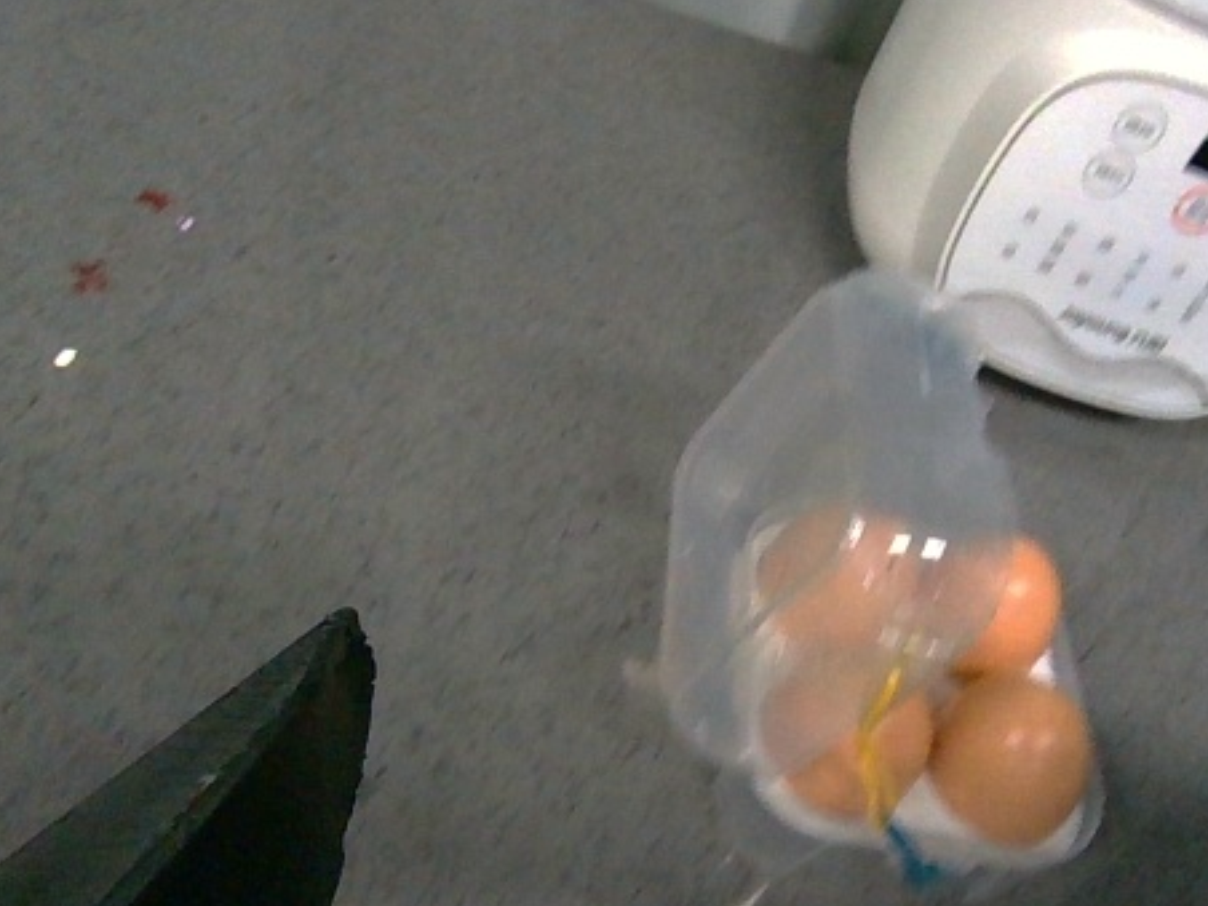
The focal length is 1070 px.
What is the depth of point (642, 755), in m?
0.29
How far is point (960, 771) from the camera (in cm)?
25.5
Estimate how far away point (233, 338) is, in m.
0.35
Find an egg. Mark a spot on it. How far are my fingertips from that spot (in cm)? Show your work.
Where the fingertips would meet: pixel (803, 653), depth ≈ 10.2 cm
Egg: pixel (1011, 757), depth ≈ 25.4 cm
Forward = object depth − fingertip depth = 25.4 − 10.2 = 15.2 cm
Right of the fingertips ≈ 6.3 cm
Down from the fingertips ≈ 5.7 cm
Straight-line distance = √(forward² + right² + down²) = √(15.2² + 6.3² + 5.7²) = 17.4 cm
